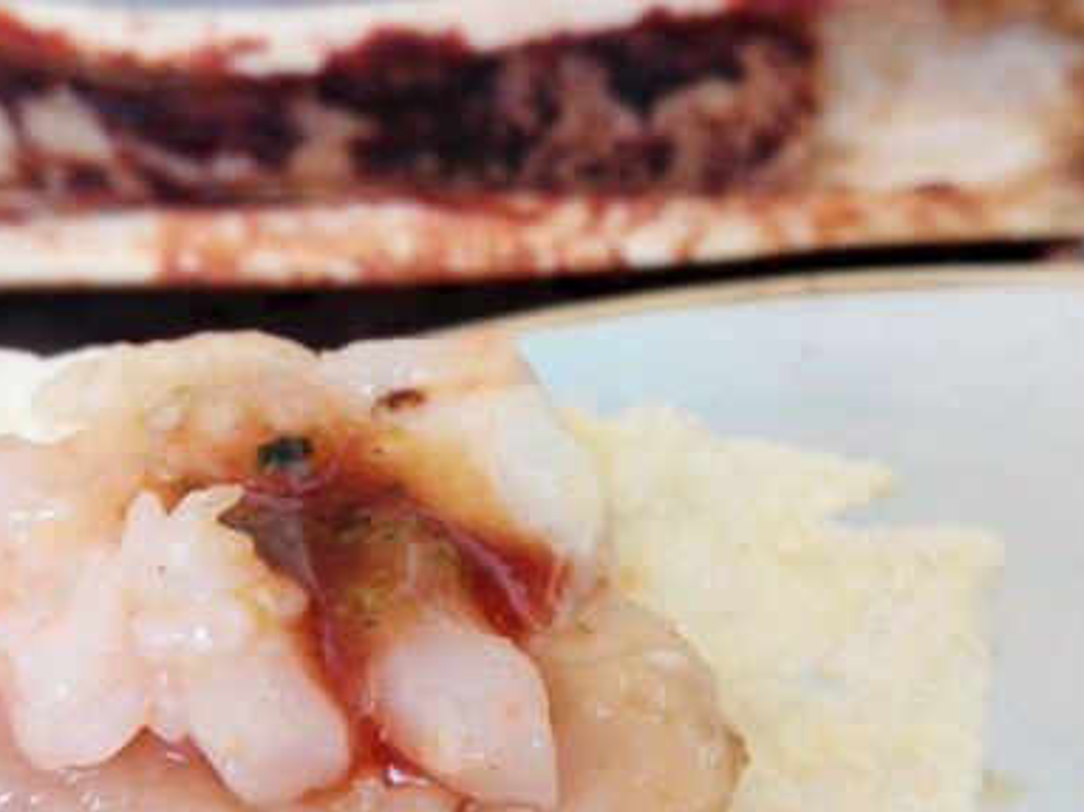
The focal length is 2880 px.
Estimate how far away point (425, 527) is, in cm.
20.8
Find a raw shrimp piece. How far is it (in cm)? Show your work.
Location: (227, 649)
Opposite edges: (148, 496), (304, 793)
Size in the image = √((304 - 148)² + (793 - 496)²) = 335 px
Real size ≈ 2.3 cm
Depth = focal length × real size / size in the image = 2880 × 2.3 / 335 = 19.8 cm
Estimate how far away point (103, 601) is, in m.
0.201
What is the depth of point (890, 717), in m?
0.221
